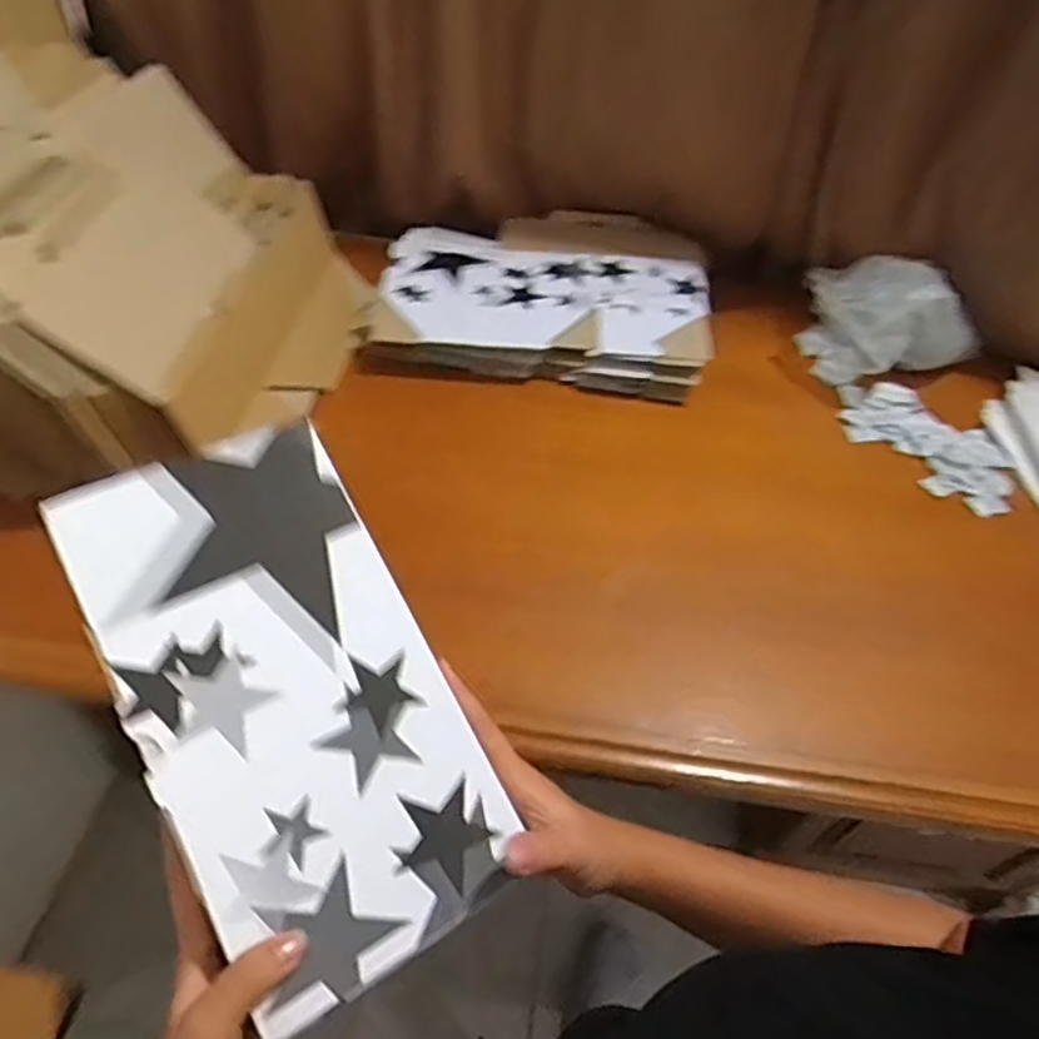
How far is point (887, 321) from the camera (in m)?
0.878
